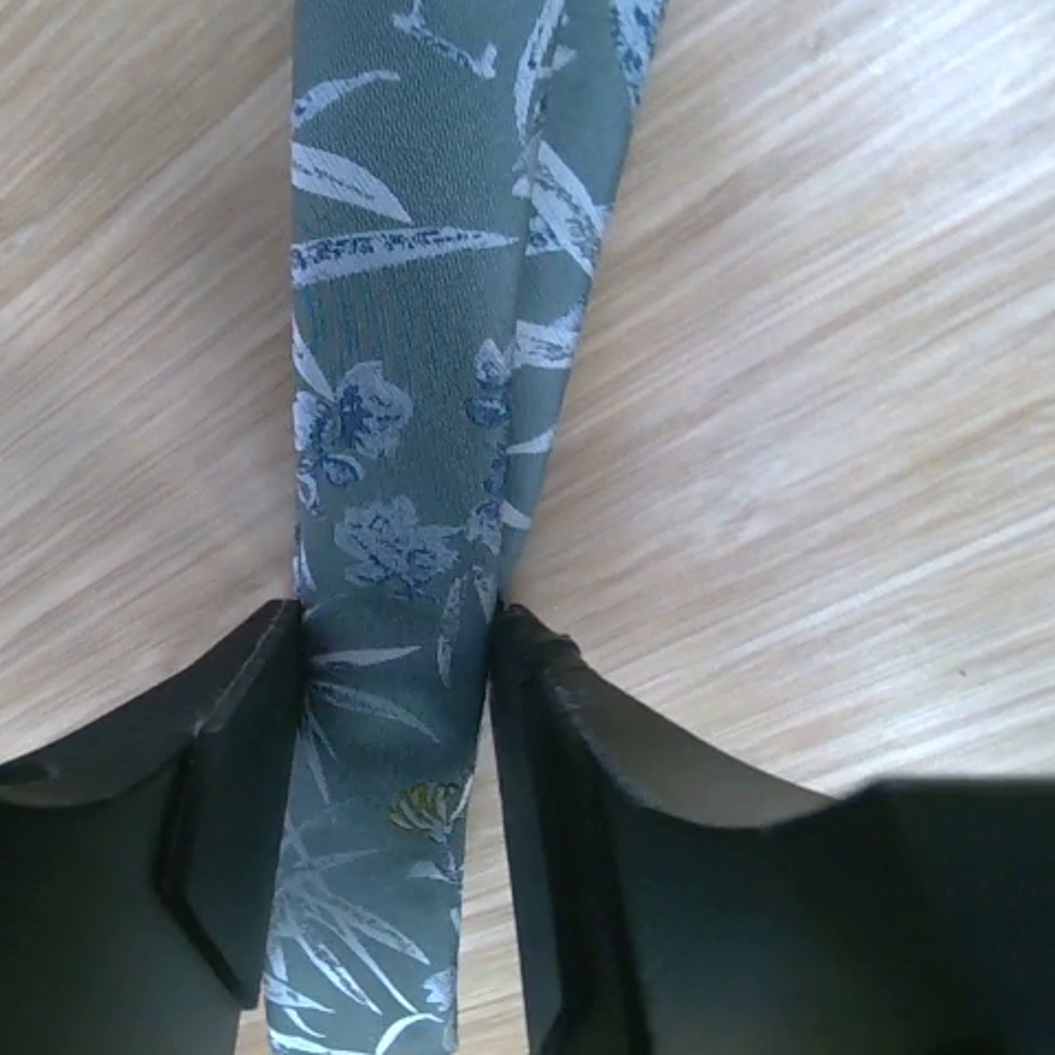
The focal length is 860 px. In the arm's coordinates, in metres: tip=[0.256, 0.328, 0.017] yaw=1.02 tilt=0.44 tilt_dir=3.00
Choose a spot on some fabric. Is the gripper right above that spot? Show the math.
Fabric: pixel (462, 130)
Where the gripper would land: (393, 630)
Gap right in the image ≈ 0.011 m
Gap up in the image ≈ 0.080 m
Image right, in the arm's axes = (cos(yaw), sin(yaw)) = (cos(1.02), sin(1.02)) = (0.523, 0.852)
Image up, in the arm's axes = (-sin(yaw), cos(yaw)) = (-0.852, 0.523)
Move = gap right × image right + gap up × image up = 0.011 × (0.523, 0.852) + 0.080 × (-0.852, 0.523) = (-0.062, 0.051) m
Target = tip + move = (0.256, 0.328) + (-0.062, 0.051) = (0.194, 0.379) m
Distance to move = √((-0.062)² + 0.051²) = 0.080 m
Lined up (within 0.02 m)? 0.080 ≥ 0.02, so no
